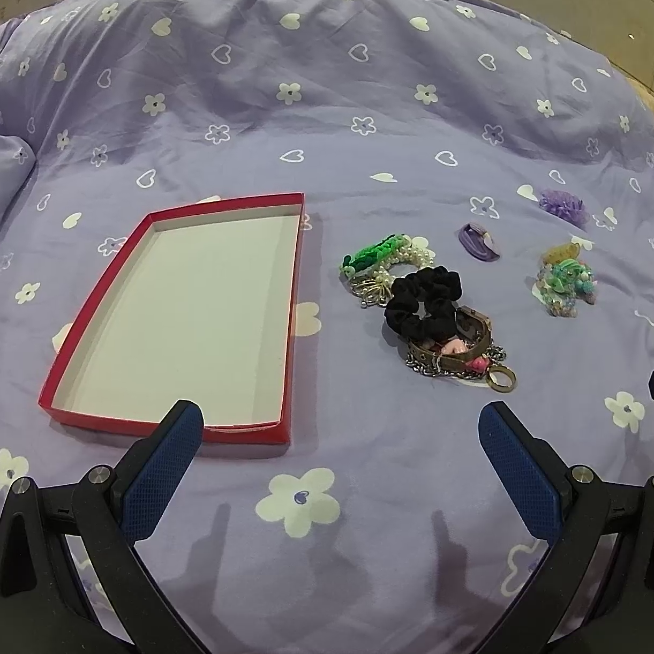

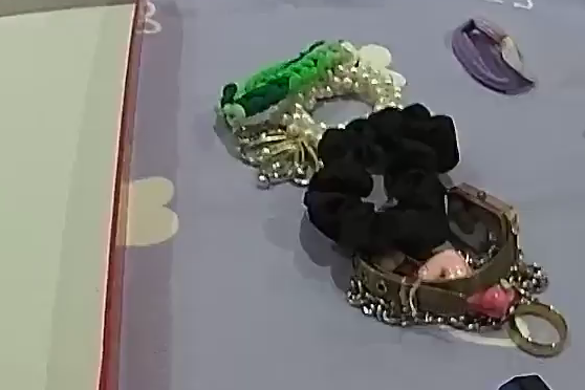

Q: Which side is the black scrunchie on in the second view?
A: right
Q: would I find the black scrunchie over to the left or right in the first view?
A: right
